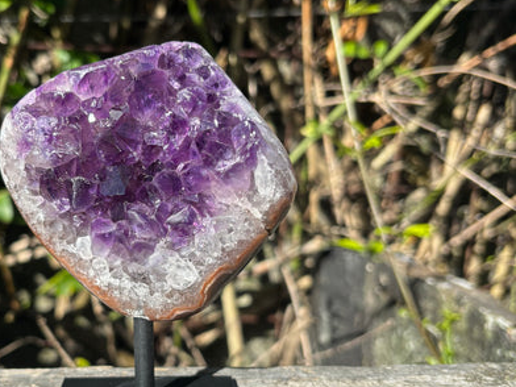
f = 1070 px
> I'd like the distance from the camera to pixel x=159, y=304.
40.2 centimetres
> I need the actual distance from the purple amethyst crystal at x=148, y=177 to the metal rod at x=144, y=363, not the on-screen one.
8.3 centimetres
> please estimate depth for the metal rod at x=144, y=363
43.5 centimetres
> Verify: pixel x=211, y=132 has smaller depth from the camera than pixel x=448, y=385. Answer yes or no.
yes
